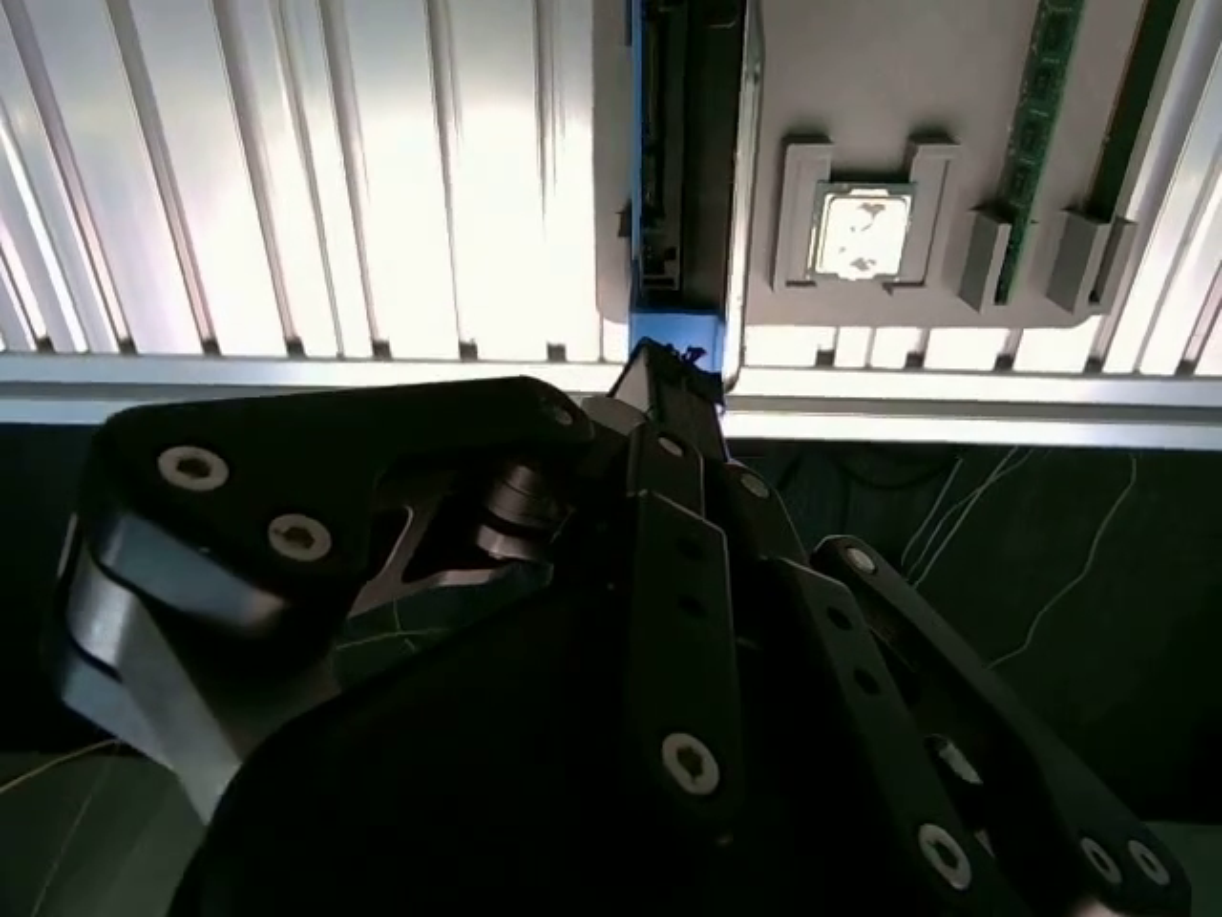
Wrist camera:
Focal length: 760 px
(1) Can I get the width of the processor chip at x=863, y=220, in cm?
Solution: 3.4
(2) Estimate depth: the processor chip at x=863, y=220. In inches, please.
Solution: 11.2
